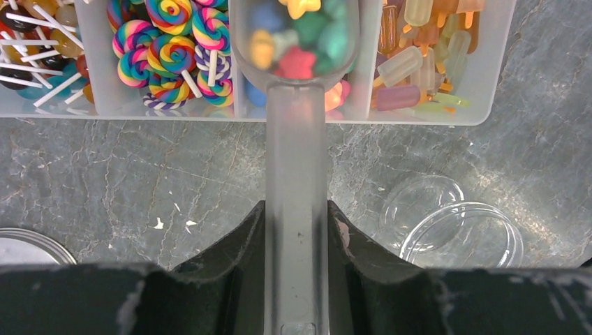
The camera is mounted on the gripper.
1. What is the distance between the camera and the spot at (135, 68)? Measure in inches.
I'd say 6.8 inches.
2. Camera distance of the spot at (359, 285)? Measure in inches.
2.0 inches from the camera.
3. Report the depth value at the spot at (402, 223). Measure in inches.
Roughly 10.4 inches.
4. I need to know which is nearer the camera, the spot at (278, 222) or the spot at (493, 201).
I'd say the spot at (278, 222).
